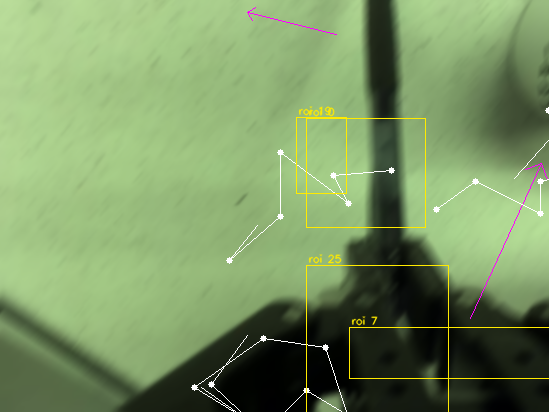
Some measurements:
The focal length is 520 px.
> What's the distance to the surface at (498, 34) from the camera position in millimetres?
~247mm
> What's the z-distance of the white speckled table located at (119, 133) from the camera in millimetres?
~254mm
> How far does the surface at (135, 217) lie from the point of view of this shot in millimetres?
~278mm
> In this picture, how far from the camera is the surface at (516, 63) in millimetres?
~250mm
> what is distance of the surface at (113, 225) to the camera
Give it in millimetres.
~280mm
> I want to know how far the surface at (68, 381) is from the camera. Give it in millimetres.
~309mm
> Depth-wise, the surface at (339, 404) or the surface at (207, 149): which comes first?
The surface at (207, 149)
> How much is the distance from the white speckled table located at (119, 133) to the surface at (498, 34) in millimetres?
~190mm
